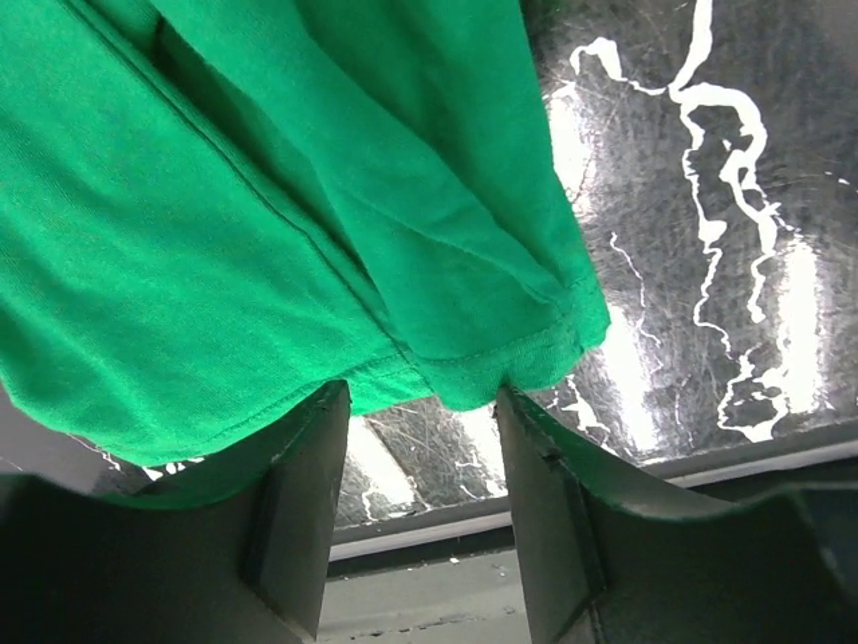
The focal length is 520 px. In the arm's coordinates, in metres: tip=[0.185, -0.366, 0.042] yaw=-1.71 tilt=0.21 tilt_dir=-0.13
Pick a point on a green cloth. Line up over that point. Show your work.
Green cloth: at (266, 200)
Going straight down, the gripper lands at: (424, 390)
Error right in the image: about -0.042 m
Error up in the image: about 0.049 m
Image right, in the arm's axes = (cos(yaw), sin(yaw)) = (cos(-1.71), sin(-1.71)) = (-0.139, -0.990)
Image up, in the arm's axes = (-sin(yaw), cos(yaw)) = (0.990, -0.139)
Move = error right * image right + error up * image up = -0.042 * (-0.139, -0.990) + 0.049 * (0.990, -0.139) = (0.054, 0.035) m
Goal = tip + move = (0.185, -0.366) + (0.054, 0.035) = (0.239, -0.331) m
Length of the move = sqrt(0.054^2 + 0.035^2) = 0.064 m
Lined up to begin with (within 0.02 m)? 0.064 >= 0.02, so no
